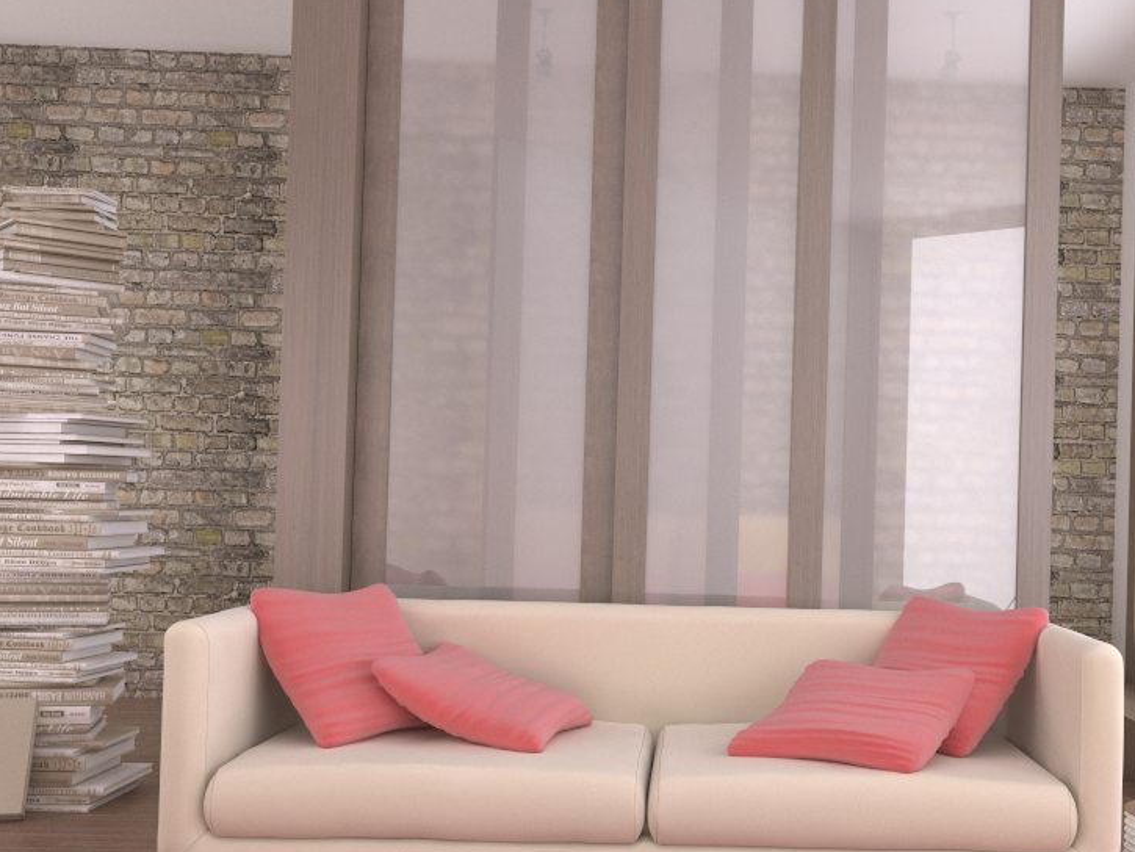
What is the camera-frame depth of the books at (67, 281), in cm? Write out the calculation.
Opposite edges: (0, 276), (120, 281)
True size parallel to the image plane: about 43.0 cm
Apparent size = sqrt((120 - 0)^2 + (281 - 276)^2) = 120 px
Focal length: about 1390 px
Depth = focal length * true size / apparent size = 1390 * 43.0 / 120 = 498.1 cm
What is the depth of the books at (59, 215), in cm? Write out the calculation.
Opposite edges: (13, 211), (116, 216)
True size parallel to the image plane: about 35.8 cm
Apparent size = sqrt((116 - 13)^2 + (216 - 211)^2) = 103 px
Depth = focal length * true size / apparent size = 1390 * 35.8 / 103 = 483.1 cm
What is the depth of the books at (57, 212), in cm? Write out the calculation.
Opposite edges: (0, 210), (116, 216)
True size parallel to the image plane: about 41.3 cm
Apparent size = sqrt((116 - 0)^2 + (216 - 210)^2) = 116 px
Depth = focal length * true size / apparent size = 1390 * 41.3 / 116 = 494.9 cm
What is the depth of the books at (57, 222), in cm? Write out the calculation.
Opposite edges: (12, 215), (117, 230)
True size parallel to the image plane: about 37.0 cm
Apparent size = sqrt((117 - 12)^2 + (230 - 215)^2) = 106 px
Depth = focal length * true size / apparent size = 1390 * 37.0 / 106 = 485.2 cm
